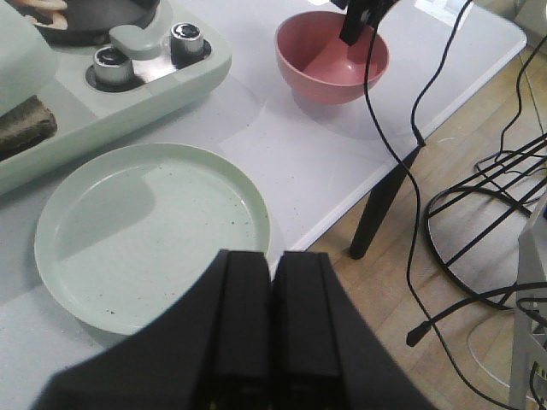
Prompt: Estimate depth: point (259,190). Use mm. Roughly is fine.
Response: 387

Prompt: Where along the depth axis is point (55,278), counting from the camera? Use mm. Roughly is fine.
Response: 316

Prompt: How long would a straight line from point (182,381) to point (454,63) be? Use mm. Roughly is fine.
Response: 659

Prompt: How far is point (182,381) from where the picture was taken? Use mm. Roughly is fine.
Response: 63

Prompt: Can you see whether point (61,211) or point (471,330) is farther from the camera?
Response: point (471,330)

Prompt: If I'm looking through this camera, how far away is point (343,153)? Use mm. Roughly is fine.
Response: 468

